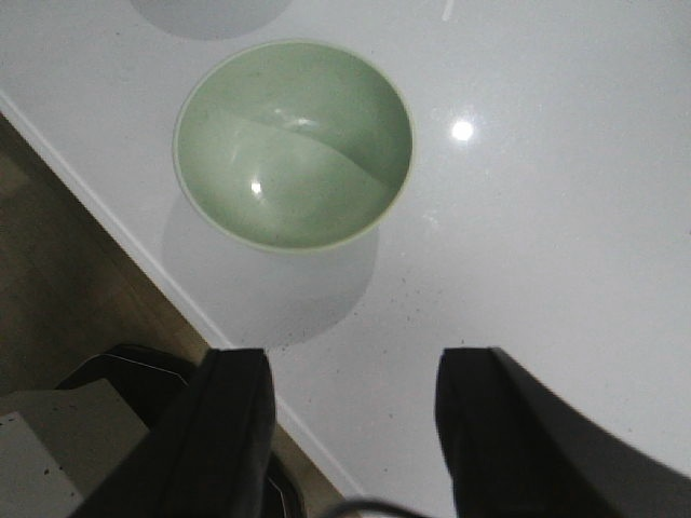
I need to know which is nearer the camera, point column 19, row 351 or point column 526, row 321. point column 526, row 321
Distance from camera to the green bowl at pixel column 294, row 144: does it exceed 24 cm? Return a boolean. true
how far is point column 586, row 202 from point column 379, row 324 in real life 16.1 cm
the depth at point column 68, row 150? 35.8 cm
Estimate the true distance between the green bowl at pixel column 294, row 144 and point column 68, row 150. 15.1 cm
